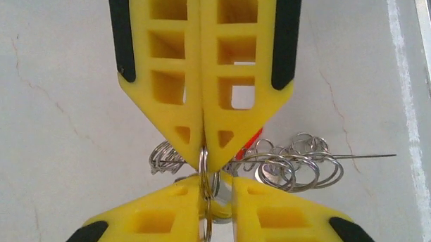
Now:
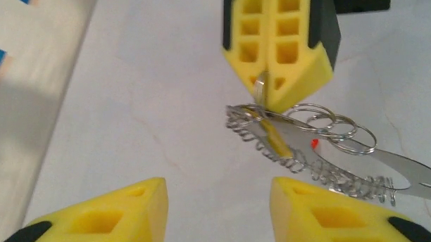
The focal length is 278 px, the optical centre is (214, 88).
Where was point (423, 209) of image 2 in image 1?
[351, 163]
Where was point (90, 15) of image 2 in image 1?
out of view
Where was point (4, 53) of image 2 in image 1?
out of view
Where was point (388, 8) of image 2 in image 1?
moved
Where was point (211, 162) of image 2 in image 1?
[132, 132]
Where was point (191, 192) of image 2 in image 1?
[110, 168]
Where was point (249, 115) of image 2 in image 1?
moved
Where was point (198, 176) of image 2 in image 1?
[117, 149]
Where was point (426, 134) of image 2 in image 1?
[357, 88]
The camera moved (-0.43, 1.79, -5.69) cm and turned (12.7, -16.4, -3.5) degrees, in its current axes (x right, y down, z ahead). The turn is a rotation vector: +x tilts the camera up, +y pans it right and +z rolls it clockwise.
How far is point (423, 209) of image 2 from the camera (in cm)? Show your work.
In image 1: (351, 163)
Lens distortion: small
Without the rotation = (351, 163) rotated by (-12.7, 16.4, 3.5) degrees = (485, 277)
Parallax in y = 277 - 209 = 68 px
Pixels from centre = 277 - 88 = 189 px
Depth = (focal length × move down - pixels from centre × move ahead) / parallax = (278 × 1.79 - 189 × (-5.69)) / 68 = (497.62 - (-1075.41)) / 68 = 1573.03 / 68 = 23.1 cm
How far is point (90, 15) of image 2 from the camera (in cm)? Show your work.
In image 1: out of view, so can't triangulate
Depth by eye ≈ 74.6 cm
